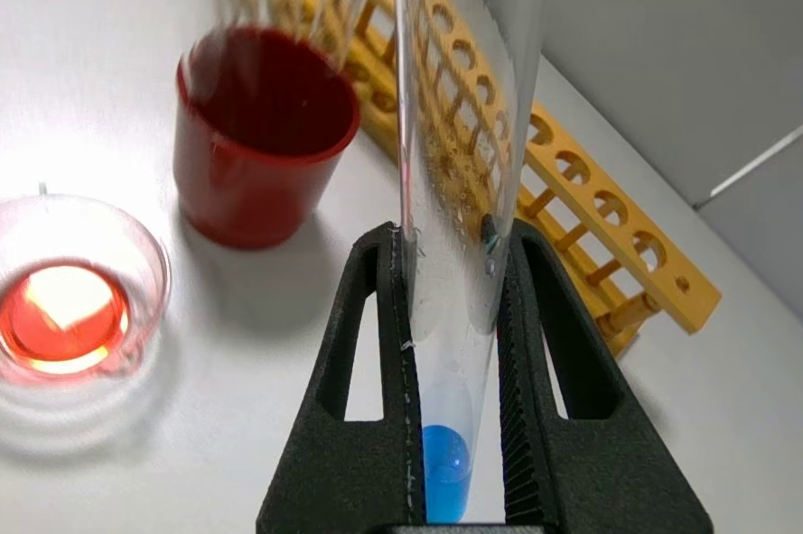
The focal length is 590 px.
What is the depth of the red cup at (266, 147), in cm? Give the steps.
Physical size ≈ 10.7 cm
Endpoints: (262, 247), (271, 30)
Apparent size = √((271 − 262)² + (247 − 30)²) = 217 px
Distance = focal length × physical size / apparent size = 590 × 10.7 / 217 = 29.1 cm
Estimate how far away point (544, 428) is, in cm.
8.9
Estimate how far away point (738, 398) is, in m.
0.411
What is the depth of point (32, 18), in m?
0.332
